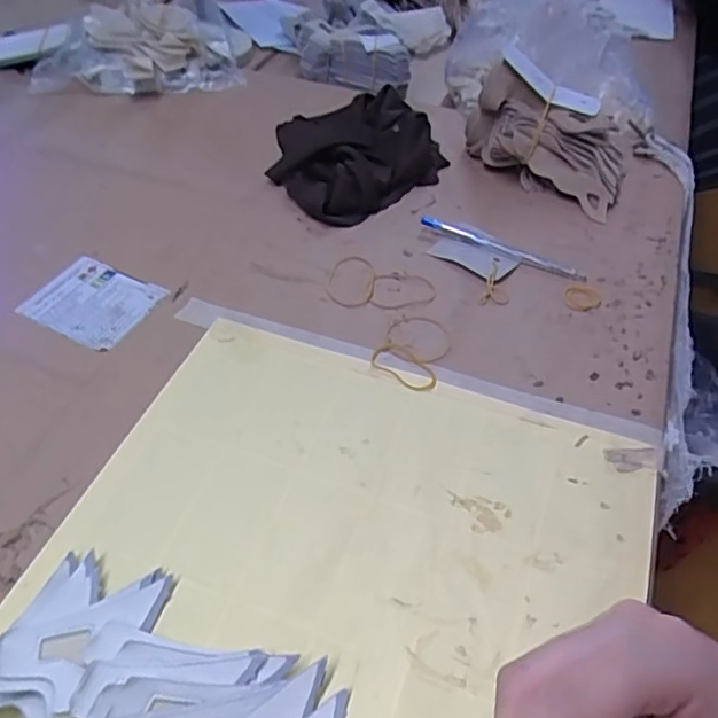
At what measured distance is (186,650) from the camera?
31.6 centimetres

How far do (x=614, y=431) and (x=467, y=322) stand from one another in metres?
0.127

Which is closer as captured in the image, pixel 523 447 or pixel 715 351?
pixel 523 447

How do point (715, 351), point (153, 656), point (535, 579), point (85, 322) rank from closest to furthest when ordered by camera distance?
point (153, 656)
point (535, 579)
point (85, 322)
point (715, 351)

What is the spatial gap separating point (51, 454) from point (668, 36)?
3.165 feet

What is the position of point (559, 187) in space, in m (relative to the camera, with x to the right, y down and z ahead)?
(0.178, -0.153, 0.578)

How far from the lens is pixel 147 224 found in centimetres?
55.1

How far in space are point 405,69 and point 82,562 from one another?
602mm

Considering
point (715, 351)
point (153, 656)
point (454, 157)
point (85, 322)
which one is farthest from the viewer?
point (715, 351)

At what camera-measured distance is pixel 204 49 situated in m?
0.708

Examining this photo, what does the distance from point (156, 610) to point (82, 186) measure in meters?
0.411

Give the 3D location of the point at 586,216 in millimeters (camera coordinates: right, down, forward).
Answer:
(199, -125, 567)

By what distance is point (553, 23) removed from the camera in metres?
0.689

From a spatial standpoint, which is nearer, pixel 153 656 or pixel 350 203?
pixel 153 656

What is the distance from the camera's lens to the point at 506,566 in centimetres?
35.6

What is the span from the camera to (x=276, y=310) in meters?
0.481

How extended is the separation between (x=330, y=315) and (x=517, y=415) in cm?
15.3

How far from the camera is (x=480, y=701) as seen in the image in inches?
12.28

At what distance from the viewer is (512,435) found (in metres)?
0.415

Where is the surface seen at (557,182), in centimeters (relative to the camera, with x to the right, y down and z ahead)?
(17.7, -15.6, 57.7)

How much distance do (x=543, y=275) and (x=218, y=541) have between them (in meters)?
0.317

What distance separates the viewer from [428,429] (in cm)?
41.4

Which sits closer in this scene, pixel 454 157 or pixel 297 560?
pixel 297 560
